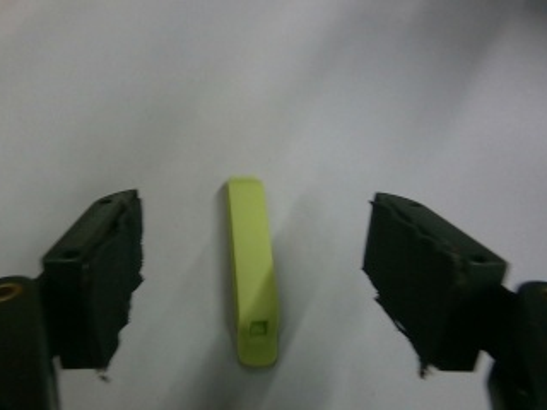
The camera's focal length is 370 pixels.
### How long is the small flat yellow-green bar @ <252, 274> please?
Approximately 6.5 cm.

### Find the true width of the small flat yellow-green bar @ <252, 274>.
Approximately 1.3 cm.

